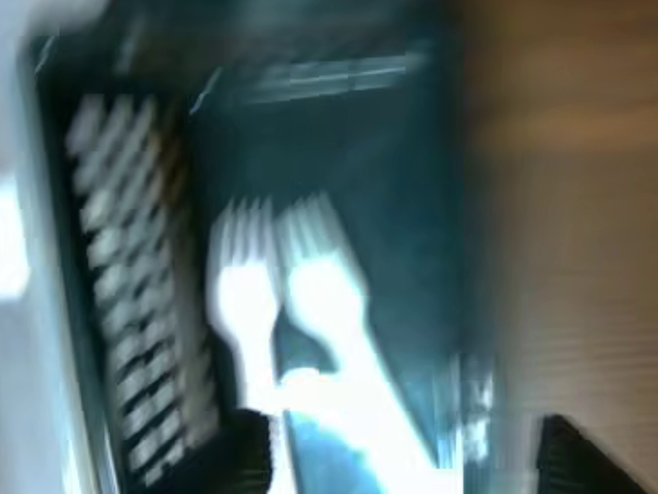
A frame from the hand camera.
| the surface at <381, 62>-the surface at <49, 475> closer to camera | surface at <381, 62> |
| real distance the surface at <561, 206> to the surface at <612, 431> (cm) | 10.4 |
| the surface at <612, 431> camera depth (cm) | 24.7 |
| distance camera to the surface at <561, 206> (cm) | 23.4 |
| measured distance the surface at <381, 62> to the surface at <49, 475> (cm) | 25.7 |
